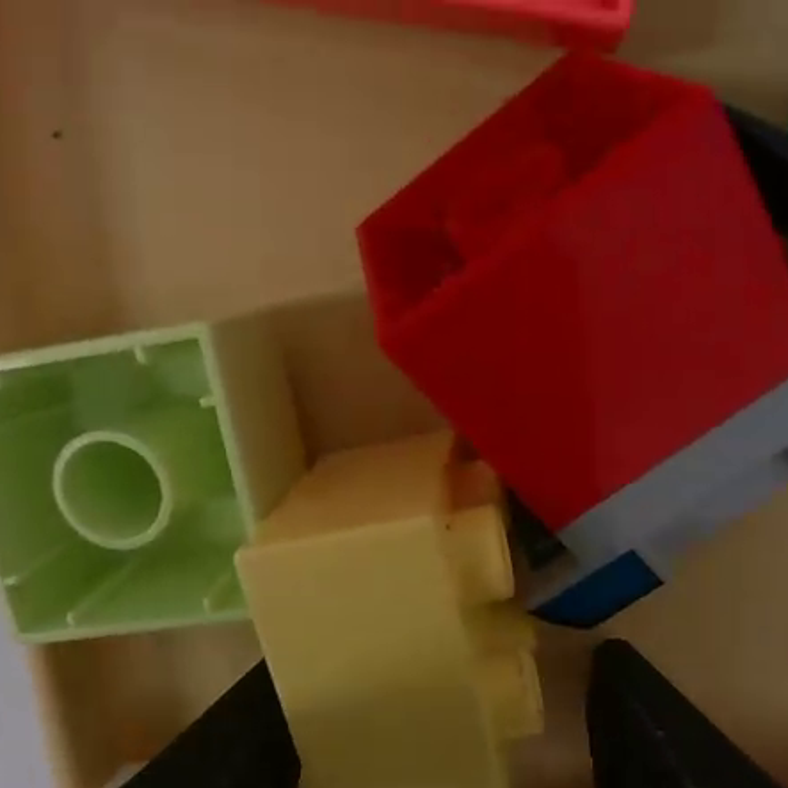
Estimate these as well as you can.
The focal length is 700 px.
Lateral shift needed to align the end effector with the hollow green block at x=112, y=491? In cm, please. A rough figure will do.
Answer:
Left: 4 centimetres
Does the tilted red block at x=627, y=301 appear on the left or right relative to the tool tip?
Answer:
Right
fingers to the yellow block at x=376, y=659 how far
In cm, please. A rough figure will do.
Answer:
3 centimetres
